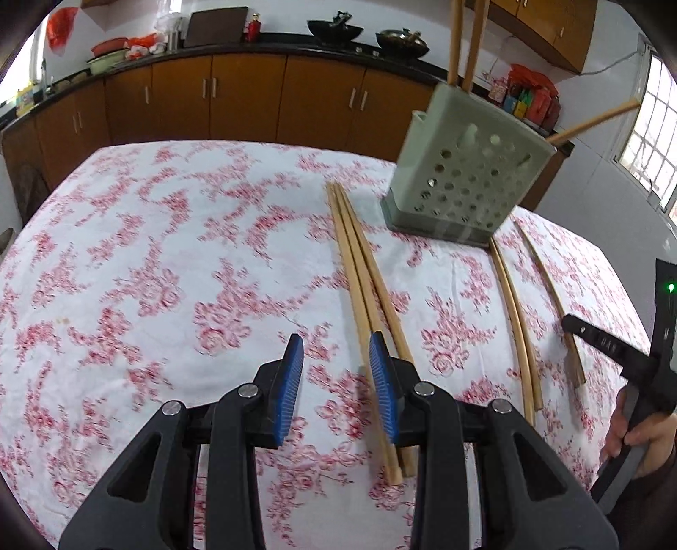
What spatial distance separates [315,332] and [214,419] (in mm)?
97

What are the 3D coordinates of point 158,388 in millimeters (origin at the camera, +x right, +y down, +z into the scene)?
(-98, 62, 108)

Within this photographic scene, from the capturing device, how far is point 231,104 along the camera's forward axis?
1030 millimetres

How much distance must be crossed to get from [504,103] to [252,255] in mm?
2119

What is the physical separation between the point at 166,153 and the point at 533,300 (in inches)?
18.63

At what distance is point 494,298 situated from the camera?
21.0cm

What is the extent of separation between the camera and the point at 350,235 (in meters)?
0.215

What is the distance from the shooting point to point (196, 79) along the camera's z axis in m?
0.878

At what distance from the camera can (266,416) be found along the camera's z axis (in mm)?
70

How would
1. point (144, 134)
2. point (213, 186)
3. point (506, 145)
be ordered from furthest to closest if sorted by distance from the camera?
point (144, 134), point (213, 186), point (506, 145)

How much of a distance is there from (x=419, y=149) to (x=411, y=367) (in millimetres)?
169

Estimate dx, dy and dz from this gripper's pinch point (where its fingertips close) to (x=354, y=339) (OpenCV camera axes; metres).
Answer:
(0.011, 0.005, 0.028)

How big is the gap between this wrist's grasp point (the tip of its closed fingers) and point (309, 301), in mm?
47

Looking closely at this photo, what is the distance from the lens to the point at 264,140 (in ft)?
3.991

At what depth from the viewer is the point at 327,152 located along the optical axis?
0.316 meters

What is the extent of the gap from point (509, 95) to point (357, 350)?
2160mm

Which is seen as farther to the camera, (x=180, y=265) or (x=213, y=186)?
(x=213, y=186)

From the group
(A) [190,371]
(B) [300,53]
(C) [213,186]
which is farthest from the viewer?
(B) [300,53]

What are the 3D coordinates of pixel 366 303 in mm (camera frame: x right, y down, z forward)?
(19, 19, 176)

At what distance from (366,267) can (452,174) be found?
108 millimetres

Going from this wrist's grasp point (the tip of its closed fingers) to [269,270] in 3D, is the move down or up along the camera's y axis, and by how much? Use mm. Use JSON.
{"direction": "up", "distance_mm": 38}

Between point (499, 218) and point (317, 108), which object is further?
point (317, 108)

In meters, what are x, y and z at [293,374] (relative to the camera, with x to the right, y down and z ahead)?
(-0.018, 0.040, 0.099)

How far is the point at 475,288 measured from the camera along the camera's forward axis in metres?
0.212

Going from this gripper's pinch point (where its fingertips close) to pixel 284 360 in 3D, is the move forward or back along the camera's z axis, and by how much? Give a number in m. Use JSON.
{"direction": "back", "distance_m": 0.031}

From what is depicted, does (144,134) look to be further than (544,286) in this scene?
Yes

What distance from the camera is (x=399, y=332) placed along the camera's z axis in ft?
0.532
